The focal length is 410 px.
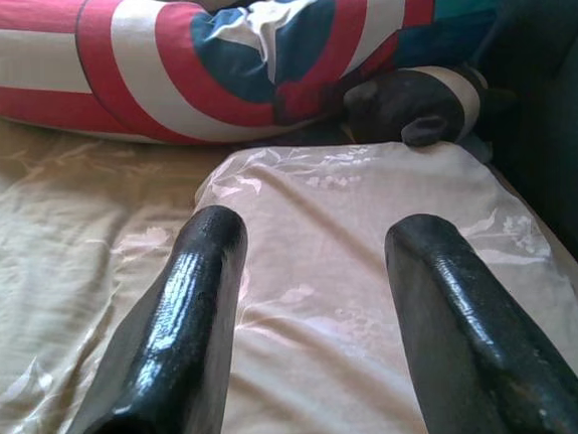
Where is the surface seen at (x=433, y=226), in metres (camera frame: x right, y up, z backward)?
(0.033, -0.002, -0.093)

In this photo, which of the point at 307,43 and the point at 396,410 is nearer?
the point at 396,410

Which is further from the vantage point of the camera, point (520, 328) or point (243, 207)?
point (243, 207)

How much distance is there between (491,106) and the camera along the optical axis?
0.665m

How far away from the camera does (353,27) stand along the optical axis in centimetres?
57.1

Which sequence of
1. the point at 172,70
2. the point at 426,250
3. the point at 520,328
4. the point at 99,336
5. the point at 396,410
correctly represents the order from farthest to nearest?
the point at 172,70
the point at 99,336
the point at 396,410
the point at 426,250
the point at 520,328

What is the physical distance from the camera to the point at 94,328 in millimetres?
417

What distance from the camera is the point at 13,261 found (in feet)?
1.515

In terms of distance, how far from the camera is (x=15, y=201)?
20.84 inches

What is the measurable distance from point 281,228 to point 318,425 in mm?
197

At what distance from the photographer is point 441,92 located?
56.7 centimetres

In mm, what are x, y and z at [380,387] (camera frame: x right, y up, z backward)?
(66, -123, -292)

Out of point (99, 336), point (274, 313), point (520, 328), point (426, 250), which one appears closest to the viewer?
point (520, 328)

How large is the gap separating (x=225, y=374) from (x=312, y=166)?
43.8 cm

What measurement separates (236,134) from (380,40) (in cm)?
25.2

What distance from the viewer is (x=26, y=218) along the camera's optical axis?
1.683 ft

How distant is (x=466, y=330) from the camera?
6.4cm

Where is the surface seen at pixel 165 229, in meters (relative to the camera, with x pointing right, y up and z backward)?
(-0.165, -0.016, -0.535)

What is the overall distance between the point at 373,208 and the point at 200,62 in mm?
304

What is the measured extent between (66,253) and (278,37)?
0.397 m

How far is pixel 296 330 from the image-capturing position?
323 mm

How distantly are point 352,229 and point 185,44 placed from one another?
33.8 cm

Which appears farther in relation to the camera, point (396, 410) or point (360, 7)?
point (360, 7)
